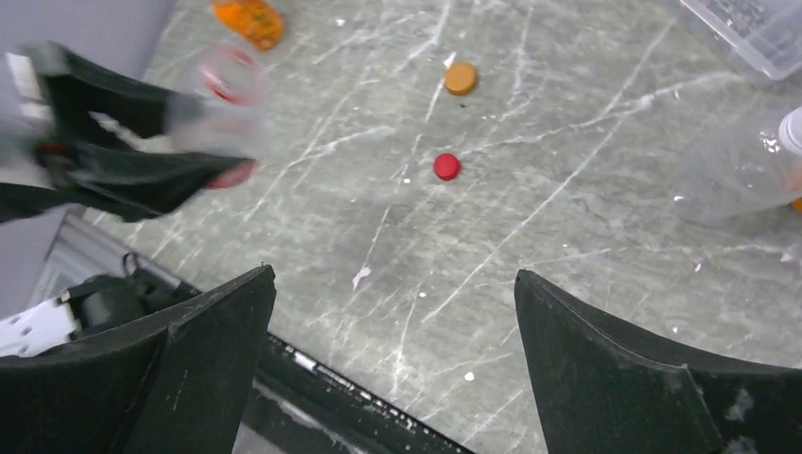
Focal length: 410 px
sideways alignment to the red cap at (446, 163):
right by 5.1 cm
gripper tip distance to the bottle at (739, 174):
28.8 cm
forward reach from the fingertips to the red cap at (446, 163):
29.6 cm
